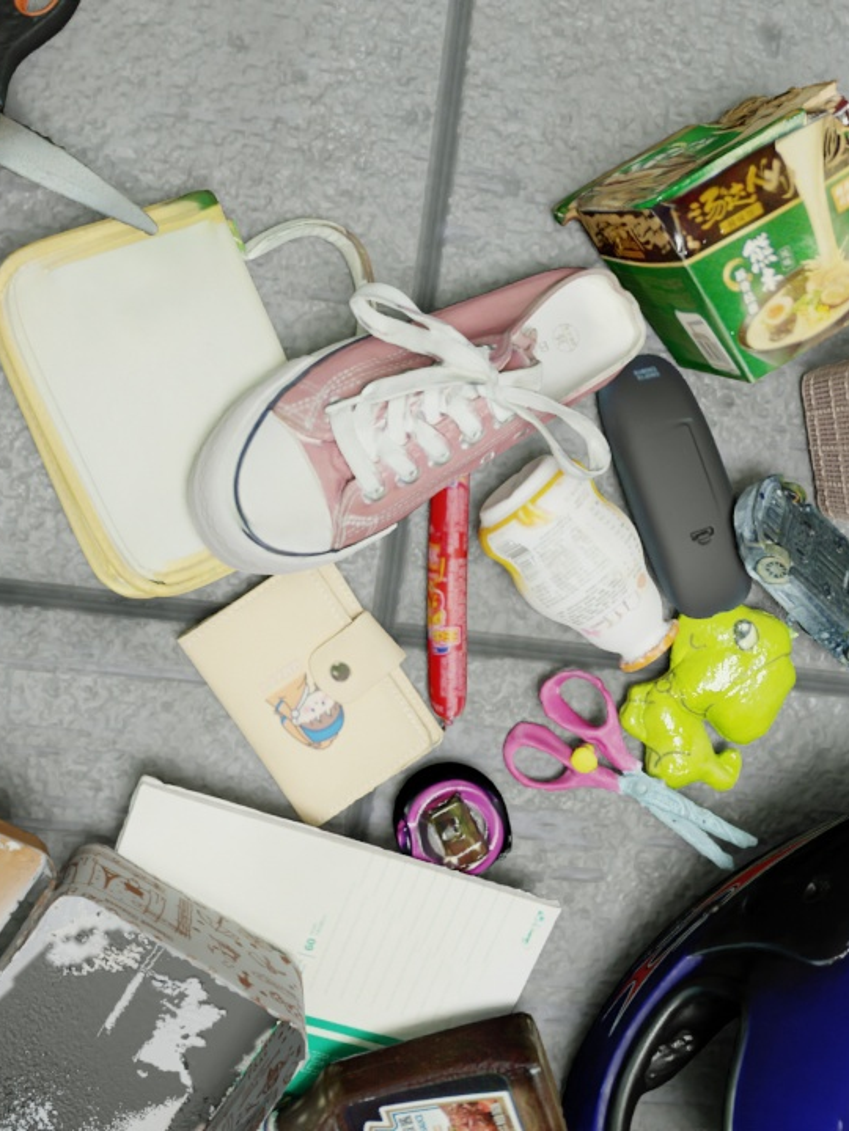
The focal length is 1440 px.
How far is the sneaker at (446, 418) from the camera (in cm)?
63.9
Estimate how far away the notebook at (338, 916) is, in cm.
69.5
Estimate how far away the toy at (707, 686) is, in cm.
73.0
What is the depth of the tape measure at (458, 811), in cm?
70.6
